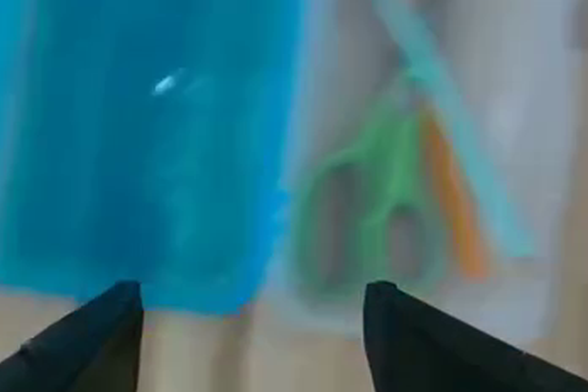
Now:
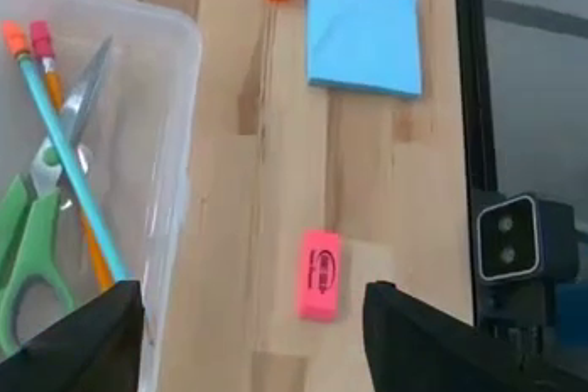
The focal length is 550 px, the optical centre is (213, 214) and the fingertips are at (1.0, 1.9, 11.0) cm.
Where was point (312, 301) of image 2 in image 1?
out of view
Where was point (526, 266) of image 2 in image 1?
out of view
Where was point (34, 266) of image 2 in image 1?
[401, 194]
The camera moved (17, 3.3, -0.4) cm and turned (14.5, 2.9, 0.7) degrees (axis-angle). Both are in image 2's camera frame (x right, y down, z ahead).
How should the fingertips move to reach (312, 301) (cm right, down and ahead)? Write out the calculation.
Match in image 1: out of view, so can't triangulate
Depth ≈ 30.3 cm
Right of the camera = (x - centre x) × depth / focal length = (312 - 213) × 30.3 / 550 = 5.5 cm
Down from the camera = (y - centre y) × depth / focal length = (301 - 214) × 30.3 / 550 = 4.8 cm
Offset = (right, down, depth) - fingertips = (5.5, 4.8, 30.3) - (1.0, 1.9, 11.0) = (4.5, 2.9, 19.3) cm
Would closing now pinch that exact spot? no
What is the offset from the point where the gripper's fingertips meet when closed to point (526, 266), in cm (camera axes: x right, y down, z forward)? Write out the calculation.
Match in image 1: out of view, so can't triangulate
Depth ≈ 29.1 cm
Right of the camera = (x - centre x) × depth / focal length = (526 - 213) × 29.1 / 550 = 16.6 cm
Down from the camera = (y - centre y) × depth / focal length = (266 - 214) × 29.1 / 550 = 2.8 cm
Offset = (right, down, depth) - fingertips = (16.6, 2.8, 29.1) - (1.0, 1.9, 11.0) = (15.6, 0.9, 18.1) cm
Would closing now pinch that exact spot? no
